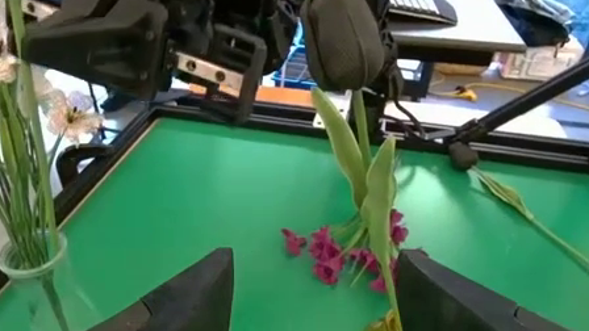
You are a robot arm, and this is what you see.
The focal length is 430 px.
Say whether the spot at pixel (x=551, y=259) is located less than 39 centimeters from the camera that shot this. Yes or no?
No.
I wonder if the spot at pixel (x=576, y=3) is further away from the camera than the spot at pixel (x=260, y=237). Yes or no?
Yes.
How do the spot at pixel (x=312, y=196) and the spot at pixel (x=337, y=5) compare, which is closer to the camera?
The spot at pixel (x=337, y=5).
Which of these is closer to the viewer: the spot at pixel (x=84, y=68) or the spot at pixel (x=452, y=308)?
The spot at pixel (x=452, y=308).
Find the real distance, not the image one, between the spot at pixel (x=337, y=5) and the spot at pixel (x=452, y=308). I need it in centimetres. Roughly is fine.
13 centimeters.
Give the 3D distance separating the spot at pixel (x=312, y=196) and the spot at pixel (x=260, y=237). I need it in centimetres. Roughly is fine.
11 centimeters.
